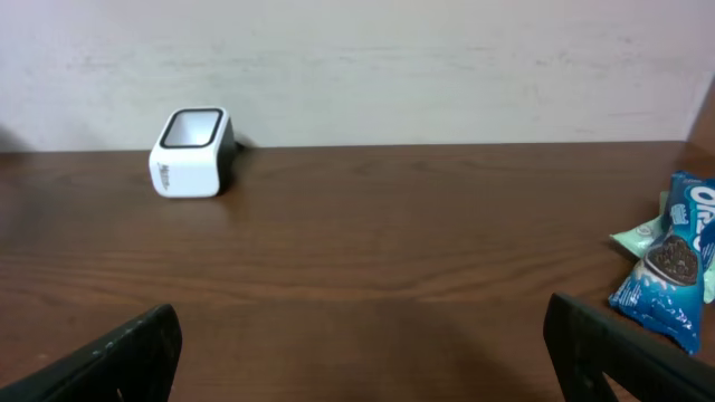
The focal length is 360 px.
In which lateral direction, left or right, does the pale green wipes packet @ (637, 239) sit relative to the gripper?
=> right
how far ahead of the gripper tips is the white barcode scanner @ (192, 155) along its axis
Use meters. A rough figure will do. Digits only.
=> 0.36
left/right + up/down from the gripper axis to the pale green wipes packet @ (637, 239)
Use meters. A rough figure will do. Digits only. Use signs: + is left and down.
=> -0.27, 0.11
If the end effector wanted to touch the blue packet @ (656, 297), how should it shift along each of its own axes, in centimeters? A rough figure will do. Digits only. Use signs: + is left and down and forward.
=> -23, 11, 15
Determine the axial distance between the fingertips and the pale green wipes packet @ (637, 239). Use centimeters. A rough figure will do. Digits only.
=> 23
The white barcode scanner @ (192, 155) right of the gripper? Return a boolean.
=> False
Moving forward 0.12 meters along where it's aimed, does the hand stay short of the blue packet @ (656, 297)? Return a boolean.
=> True
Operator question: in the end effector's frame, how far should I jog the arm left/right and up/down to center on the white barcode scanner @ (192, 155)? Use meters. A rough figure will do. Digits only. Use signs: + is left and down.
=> 0.21, 0.07
